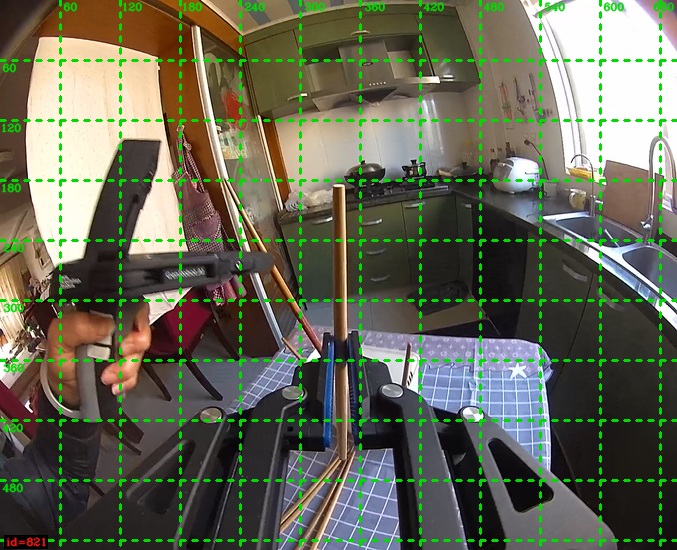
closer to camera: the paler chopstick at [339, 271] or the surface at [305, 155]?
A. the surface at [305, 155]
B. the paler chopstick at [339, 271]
B.
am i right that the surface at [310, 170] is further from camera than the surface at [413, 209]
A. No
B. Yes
B.
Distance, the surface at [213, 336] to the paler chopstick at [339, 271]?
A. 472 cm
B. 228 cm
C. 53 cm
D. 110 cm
B.
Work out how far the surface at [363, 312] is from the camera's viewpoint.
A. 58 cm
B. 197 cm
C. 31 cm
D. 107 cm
B.
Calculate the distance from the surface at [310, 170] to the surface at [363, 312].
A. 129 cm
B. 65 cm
A.
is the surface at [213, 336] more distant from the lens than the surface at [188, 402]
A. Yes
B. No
A.
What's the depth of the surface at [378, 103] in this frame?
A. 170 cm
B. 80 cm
A.
